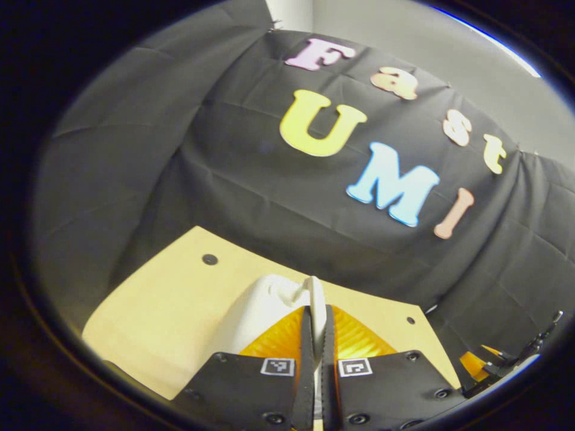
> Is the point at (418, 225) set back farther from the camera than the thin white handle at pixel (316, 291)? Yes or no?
Yes
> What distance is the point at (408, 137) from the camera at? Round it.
About 75 centimetres
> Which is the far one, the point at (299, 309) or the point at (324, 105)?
The point at (324, 105)
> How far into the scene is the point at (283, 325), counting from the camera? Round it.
About 10 centimetres
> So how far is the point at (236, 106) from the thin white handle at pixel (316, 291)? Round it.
About 104 centimetres
